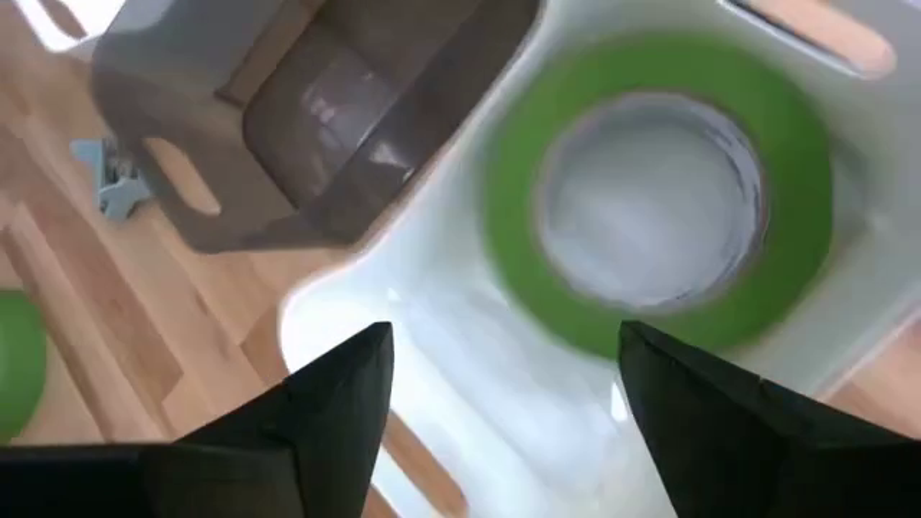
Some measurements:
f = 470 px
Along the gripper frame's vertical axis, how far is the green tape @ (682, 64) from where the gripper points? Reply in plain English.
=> For the arm to point straight at the green tape @ (682, 64), its up/down shift in the gripper frame is 6.3cm up.
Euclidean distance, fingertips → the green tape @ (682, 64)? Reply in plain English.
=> The gap between the jaw tips and the green tape @ (682, 64) is about 13.1cm.
